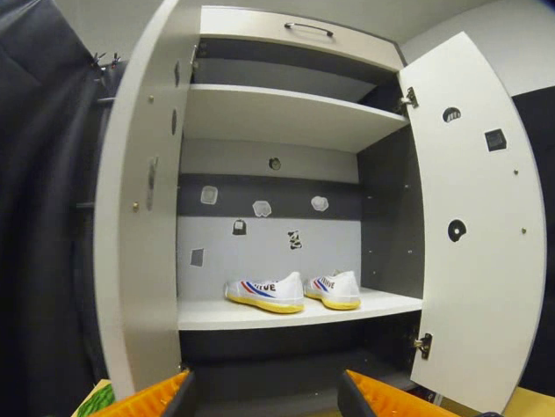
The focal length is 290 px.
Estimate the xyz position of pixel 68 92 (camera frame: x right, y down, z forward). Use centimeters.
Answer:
(-72.0, -51.4, 71.2)

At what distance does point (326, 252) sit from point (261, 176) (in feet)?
0.902

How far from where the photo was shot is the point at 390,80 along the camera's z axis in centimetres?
61.2

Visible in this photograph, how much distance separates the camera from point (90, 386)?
590 millimetres

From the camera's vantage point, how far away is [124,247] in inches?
5.69

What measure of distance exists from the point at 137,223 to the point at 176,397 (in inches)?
5.13

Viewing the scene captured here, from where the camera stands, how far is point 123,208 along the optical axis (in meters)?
0.144

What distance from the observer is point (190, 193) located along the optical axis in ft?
2.140

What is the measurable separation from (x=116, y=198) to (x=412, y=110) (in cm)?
60.6

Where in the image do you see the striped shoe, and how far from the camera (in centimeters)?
(266, 292), 44.2 centimeters

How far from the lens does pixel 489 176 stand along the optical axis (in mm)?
346

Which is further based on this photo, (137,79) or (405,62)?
(405,62)

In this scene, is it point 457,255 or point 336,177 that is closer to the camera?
point 457,255

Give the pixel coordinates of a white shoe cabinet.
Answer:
(283,29)

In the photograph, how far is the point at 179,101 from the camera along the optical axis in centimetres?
35.7

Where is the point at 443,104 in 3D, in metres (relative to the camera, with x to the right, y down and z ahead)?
(0.319, -0.243, 0.441)

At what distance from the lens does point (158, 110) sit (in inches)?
8.84

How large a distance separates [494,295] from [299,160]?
1.884 ft

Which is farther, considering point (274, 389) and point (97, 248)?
point (274, 389)
